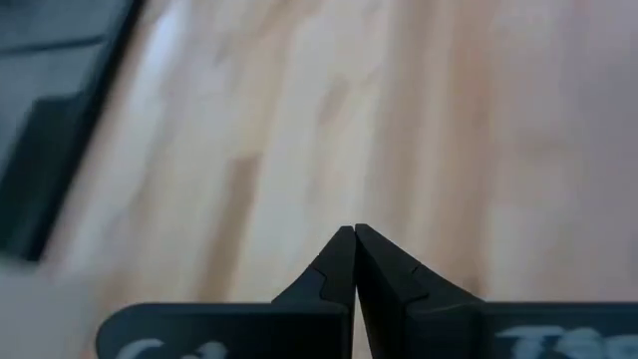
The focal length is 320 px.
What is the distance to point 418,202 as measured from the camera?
0.220 meters

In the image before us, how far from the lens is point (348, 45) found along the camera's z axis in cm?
28.2

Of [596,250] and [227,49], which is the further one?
[227,49]

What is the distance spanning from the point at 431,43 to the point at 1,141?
19.43 inches

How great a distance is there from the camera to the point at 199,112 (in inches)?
12.36

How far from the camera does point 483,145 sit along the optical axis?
0.716ft

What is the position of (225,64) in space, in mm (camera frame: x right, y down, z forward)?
(-97, -119, 324)

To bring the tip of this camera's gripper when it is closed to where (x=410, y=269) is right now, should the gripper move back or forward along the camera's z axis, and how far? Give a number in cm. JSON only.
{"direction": "back", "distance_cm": 3.8}

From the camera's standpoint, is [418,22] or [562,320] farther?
[418,22]

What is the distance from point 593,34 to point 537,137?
0.277 feet

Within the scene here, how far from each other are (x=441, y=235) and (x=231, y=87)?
0.231 metres

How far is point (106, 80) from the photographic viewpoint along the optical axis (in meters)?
0.370

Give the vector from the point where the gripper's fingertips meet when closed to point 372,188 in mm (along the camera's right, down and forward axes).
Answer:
(26, -14, 124)

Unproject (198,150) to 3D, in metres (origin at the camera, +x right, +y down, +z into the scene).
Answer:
(-0.114, -0.030, 0.299)

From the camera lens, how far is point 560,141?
204mm

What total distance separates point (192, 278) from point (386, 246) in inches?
8.65

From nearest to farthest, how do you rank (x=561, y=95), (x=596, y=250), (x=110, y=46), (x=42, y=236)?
(x=596, y=250) < (x=561, y=95) < (x=42, y=236) < (x=110, y=46)

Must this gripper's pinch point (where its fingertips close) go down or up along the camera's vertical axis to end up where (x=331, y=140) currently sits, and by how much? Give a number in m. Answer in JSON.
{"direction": "up", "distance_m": 0.053}

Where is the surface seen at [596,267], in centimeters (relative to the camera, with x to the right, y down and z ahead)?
(15.3, 4.7, 17.8)

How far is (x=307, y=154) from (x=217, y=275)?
11.9cm

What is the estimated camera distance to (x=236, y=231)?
10.21 inches

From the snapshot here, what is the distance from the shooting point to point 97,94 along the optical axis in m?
0.363

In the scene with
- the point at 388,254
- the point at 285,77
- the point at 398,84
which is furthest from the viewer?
the point at 285,77

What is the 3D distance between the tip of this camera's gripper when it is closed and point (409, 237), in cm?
11.7

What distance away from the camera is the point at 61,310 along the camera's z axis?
10.02 inches

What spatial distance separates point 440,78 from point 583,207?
12.7 cm

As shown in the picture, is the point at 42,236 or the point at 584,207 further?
the point at 42,236
